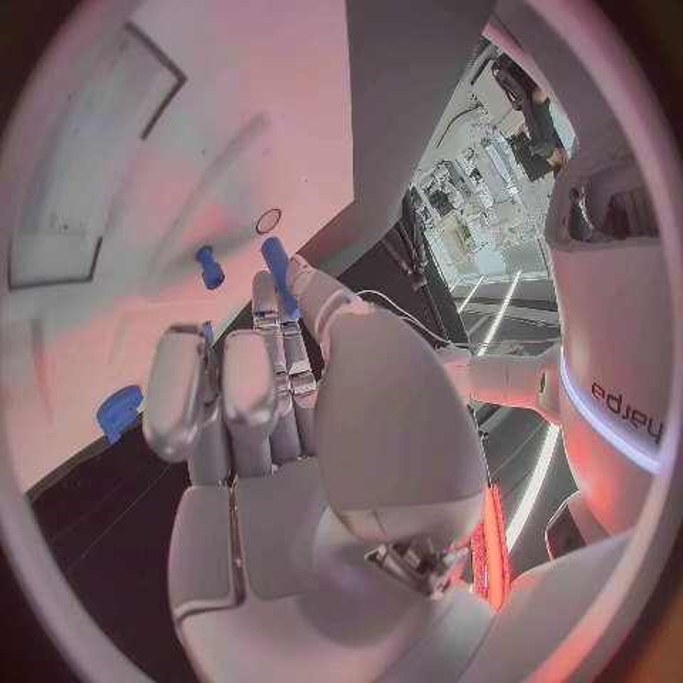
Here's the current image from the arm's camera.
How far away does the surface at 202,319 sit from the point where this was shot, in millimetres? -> The depth is 166 millimetres.
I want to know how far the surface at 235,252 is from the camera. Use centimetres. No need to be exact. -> 13 centimetres, roughly.
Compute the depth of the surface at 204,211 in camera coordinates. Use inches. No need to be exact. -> Somewhere near 3 inches.
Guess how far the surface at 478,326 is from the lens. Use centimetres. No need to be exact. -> Close to 347 centimetres.
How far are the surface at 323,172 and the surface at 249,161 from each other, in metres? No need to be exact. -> About 0.07 metres, straight-line.
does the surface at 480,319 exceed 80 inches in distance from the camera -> yes
